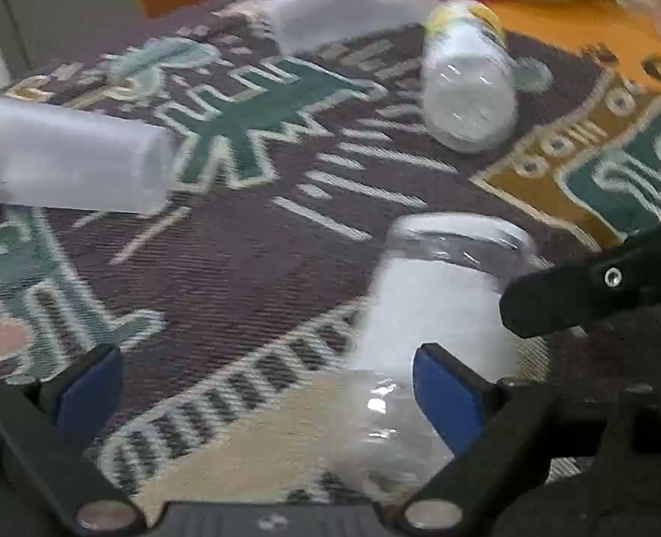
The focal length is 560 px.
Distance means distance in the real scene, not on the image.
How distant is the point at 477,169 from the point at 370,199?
7.2 cm

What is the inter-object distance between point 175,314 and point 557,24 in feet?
1.582

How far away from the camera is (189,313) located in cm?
27.7

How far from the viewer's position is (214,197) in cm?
34.2

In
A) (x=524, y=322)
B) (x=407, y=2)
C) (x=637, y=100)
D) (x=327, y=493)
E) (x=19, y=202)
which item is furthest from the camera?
(x=407, y=2)

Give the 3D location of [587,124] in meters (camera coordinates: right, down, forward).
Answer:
(0.186, -0.098, 0.360)

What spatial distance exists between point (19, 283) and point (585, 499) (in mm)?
321

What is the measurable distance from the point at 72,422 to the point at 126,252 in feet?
0.728

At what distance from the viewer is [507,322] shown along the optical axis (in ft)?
0.515

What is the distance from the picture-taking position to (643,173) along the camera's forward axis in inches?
12.54

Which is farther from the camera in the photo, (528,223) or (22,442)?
(528,223)

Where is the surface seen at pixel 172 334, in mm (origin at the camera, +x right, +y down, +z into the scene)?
(-78, 34, 268)

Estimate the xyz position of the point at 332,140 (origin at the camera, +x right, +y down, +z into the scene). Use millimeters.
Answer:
(2, -86, 370)

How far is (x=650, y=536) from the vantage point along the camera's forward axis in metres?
0.053

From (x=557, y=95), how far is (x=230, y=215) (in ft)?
0.851

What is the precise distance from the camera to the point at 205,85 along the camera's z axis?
448 millimetres

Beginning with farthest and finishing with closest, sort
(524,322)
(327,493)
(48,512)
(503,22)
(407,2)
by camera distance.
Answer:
(503,22) > (407,2) > (327,493) > (524,322) > (48,512)

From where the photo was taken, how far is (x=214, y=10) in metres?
0.581

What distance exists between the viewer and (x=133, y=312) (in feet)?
0.916

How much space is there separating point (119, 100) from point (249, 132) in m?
0.150

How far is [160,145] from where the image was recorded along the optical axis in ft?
1.044

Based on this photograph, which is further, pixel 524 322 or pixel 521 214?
pixel 521 214
